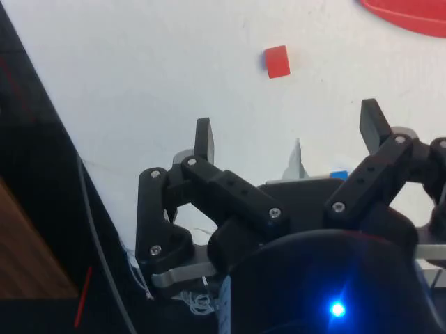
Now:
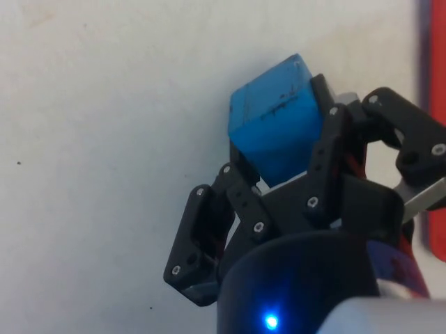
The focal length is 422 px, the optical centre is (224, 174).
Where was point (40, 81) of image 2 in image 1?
out of view
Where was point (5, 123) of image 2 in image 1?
out of view
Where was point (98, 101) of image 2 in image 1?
out of view
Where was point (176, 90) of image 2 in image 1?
out of view
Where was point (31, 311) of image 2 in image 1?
out of view
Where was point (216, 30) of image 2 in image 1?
out of view
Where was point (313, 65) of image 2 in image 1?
out of view
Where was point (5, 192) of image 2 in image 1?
out of view
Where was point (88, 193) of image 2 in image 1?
out of view
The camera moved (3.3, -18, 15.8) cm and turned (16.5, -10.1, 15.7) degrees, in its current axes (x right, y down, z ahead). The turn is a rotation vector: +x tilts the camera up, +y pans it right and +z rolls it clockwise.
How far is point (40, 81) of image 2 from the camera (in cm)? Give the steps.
Same point in image 1: out of view, so can't triangulate
Estimated depth ≈ 30.4 cm
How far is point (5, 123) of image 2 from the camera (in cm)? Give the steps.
Same point in image 1: out of view, so can't triangulate
Estimated depth ≈ 32.1 cm
